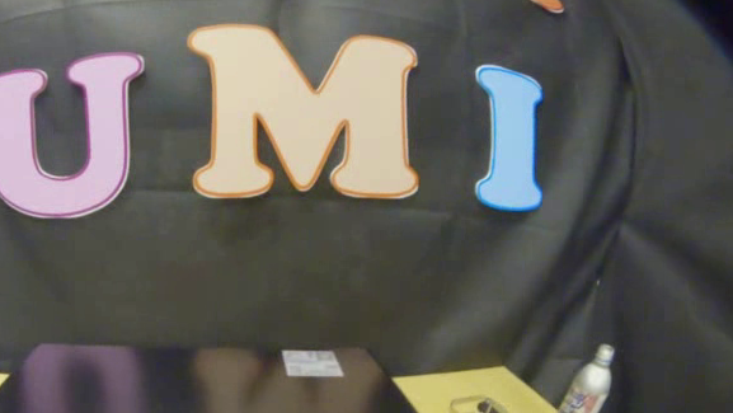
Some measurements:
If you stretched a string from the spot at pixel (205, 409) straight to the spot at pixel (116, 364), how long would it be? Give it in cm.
Around 11 cm

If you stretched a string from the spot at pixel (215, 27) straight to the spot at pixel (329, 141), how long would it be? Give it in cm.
Around 27 cm

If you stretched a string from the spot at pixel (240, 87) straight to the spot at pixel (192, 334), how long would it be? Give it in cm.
Around 45 cm

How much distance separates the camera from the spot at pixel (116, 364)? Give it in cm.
Around 27 cm

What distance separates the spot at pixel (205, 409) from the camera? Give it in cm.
Around 23 cm

